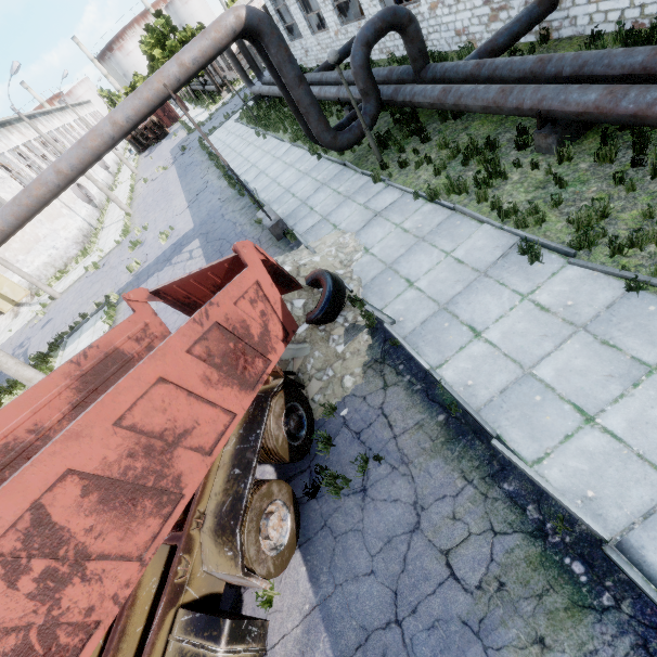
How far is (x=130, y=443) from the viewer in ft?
11.1

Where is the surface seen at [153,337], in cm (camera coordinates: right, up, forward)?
(-362, -19, 717)

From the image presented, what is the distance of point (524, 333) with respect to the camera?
5576 mm

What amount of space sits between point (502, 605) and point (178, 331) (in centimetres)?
484

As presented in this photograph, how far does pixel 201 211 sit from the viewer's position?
18624mm

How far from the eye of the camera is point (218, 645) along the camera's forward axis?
148 inches

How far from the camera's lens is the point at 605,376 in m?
4.64

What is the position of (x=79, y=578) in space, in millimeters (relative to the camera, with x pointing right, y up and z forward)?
(-2010, -2016, 2820)

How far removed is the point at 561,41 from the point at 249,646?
1547 centimetres

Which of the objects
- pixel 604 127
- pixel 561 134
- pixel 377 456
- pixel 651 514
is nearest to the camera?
pixel 651 514

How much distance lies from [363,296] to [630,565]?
5933 millimetres

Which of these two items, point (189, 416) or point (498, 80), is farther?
point (498, 80)

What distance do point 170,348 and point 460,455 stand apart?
415cm

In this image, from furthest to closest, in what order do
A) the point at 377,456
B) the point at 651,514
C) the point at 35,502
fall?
the point at 377,456 → the point at 651,514 → the point at 35,502

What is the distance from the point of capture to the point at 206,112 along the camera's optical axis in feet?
136

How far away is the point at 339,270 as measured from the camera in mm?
8892

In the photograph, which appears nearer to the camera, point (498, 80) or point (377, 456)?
point (377, 456)

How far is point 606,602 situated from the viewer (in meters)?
3.53

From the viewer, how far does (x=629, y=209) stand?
231 inches

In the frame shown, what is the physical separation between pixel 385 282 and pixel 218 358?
4.56 meters

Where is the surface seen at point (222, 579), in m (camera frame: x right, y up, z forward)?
(-1.48, -3.51, 4.89)

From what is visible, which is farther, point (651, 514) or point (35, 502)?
point (651, 514)

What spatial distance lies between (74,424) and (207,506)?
8.53ft
